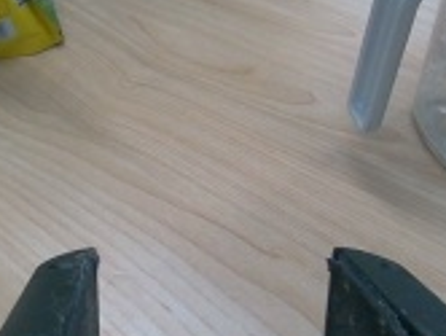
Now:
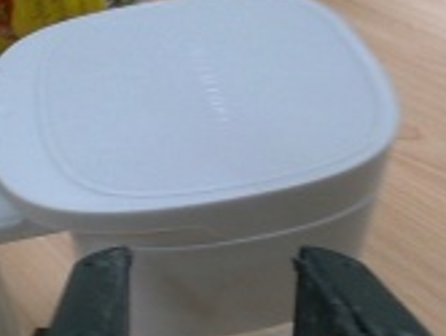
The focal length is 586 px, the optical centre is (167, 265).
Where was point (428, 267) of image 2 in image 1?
[319, 217]
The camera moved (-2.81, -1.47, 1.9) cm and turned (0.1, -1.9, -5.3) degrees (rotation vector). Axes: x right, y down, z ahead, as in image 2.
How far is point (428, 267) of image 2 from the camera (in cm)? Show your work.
Same point in image 1: (319, 217)
Lens distortion: small
Without the rotation = (319, 217) rotated by (-0.1, 1.9, 5.3) degrees = (344, 233)
Shift in x = 344 − 428 = -84 px
Pixels from centre = 344 − 167 = 177 px
Depth = (focal length × move right − pixels from centre × move ahead) / shift = (586 × (-2.81) − 177 × 1.9) / (-84) = (-1646.66 − 336.3) / (-84) = -1982.96 / (-84) = 23.6 cm
